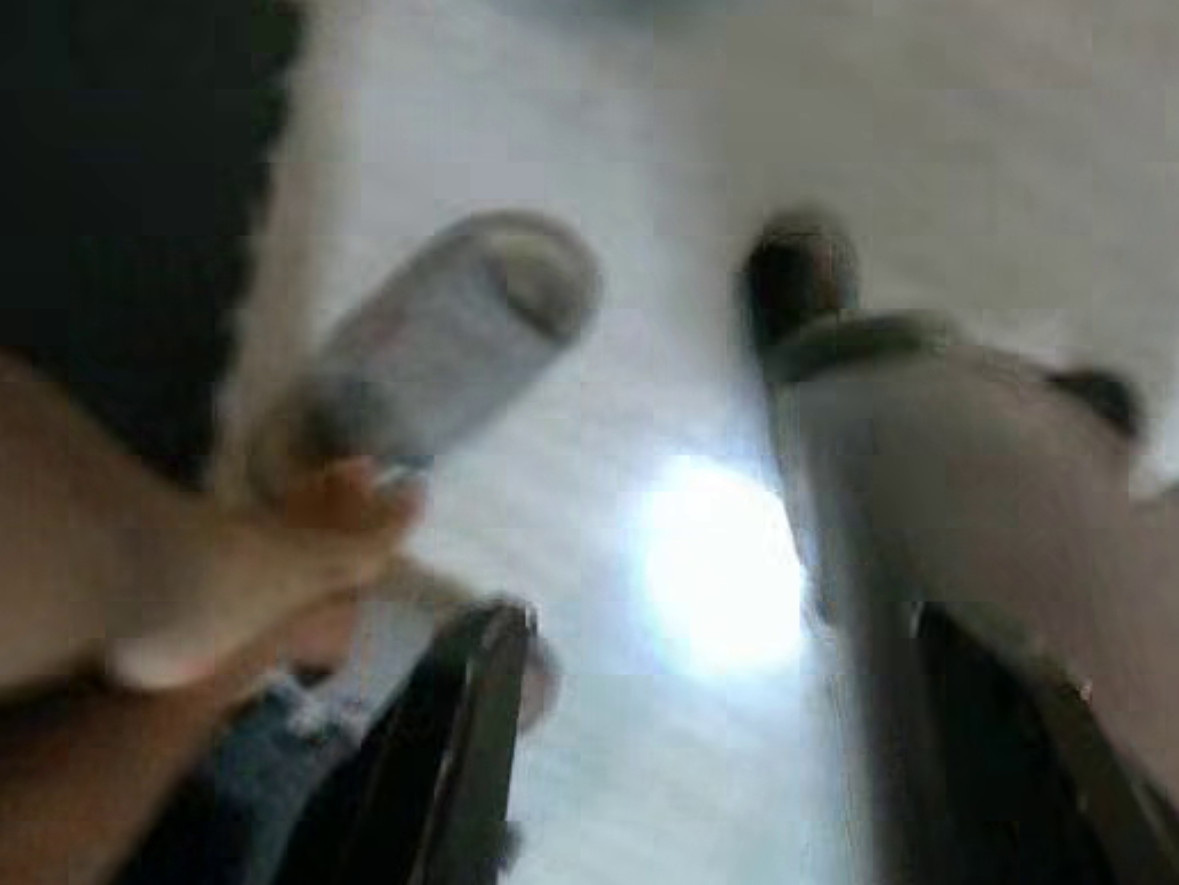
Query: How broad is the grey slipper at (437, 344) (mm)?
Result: 105mm
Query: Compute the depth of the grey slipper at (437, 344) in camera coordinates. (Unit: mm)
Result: 604mm
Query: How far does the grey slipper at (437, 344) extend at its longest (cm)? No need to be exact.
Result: 23cm
